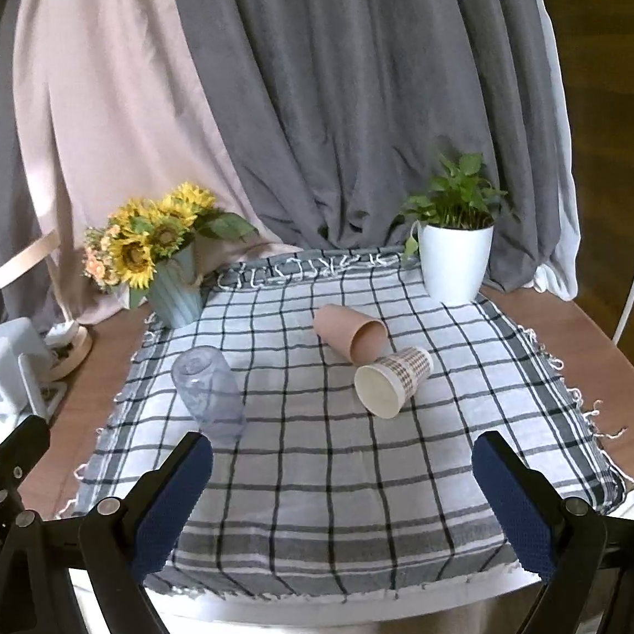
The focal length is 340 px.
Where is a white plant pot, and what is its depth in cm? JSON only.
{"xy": [454, 258], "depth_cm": 54.9}
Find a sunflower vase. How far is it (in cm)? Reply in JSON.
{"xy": [176, 298], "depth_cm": 60.9}
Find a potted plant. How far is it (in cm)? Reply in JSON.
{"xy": [457, 214], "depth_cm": 52.4}
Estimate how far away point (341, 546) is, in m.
0.297
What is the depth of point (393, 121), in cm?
57.4
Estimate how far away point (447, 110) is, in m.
0.499
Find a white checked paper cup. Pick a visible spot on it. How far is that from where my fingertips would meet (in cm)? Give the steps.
Where the fingertips would meet: pixel (344, 433), depth: about 12.9 cm
White checked paper cup: pixel (387, 383), depth: about 39.6 cm
Forward = object depth - fingertip depth = 39.6 - 12.9 = 26.7 cm
Right of the fingertips: about 5.2 cm
Down from the fingertips: about 1.5 cm
Total distance = sqrt(forward^2 + right^2 + down^2) = sqrt(26.7^2 + 5.2^2 + 1.5^2) = 27.2 cm
